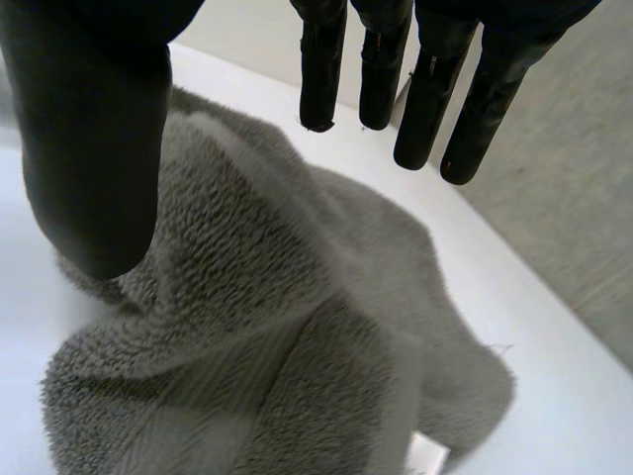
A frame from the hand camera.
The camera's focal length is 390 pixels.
**Could you estimate how far point column 615, row 222 is from the camera? Answer in centimeters. Just the number.**
52.3

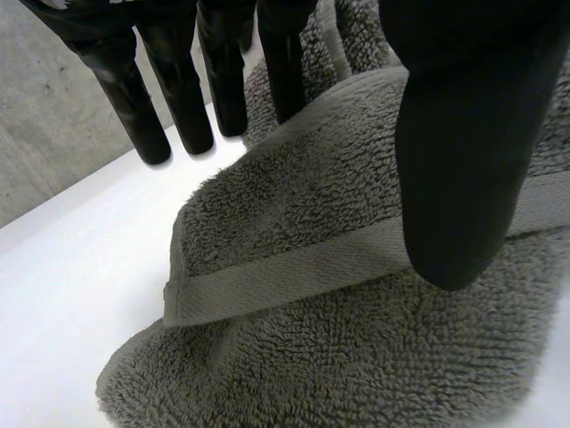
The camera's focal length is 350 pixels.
**Could you estimate how far the bare white table at pixel column 72, row 295 is from the camera? Answer in centimeters. Just the number.**
30.9

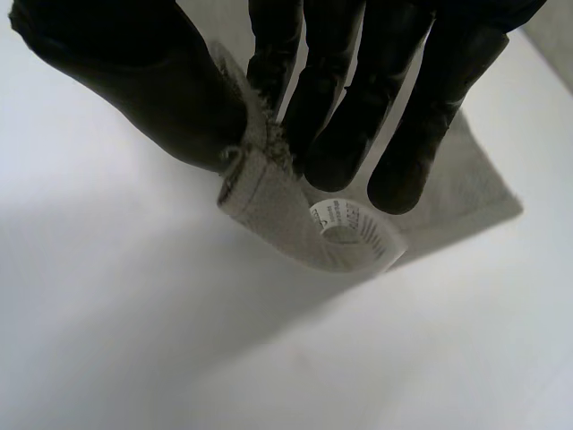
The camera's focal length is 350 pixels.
**Could you estimate how far point column 483, row 213 is from the camera? Answer in centimeters. Just the number.**
36.7

